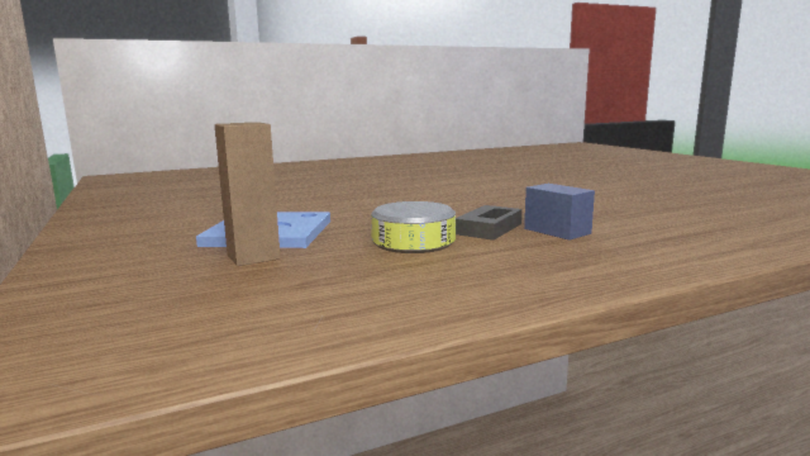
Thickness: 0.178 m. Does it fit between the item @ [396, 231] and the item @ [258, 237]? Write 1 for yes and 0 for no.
0

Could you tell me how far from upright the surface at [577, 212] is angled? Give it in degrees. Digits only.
0

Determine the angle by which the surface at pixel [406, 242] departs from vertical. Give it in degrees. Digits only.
0

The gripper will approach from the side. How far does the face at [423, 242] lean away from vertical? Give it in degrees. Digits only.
0

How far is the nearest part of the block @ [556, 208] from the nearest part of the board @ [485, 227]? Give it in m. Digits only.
0.011

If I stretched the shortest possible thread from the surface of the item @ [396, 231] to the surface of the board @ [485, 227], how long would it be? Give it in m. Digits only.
0.010

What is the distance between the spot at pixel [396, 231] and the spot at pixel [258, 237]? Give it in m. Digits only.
0.126

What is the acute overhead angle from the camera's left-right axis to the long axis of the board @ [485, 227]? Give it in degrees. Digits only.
58

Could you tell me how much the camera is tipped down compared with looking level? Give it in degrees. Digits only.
14

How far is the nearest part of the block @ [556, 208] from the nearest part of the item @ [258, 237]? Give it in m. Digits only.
0.266

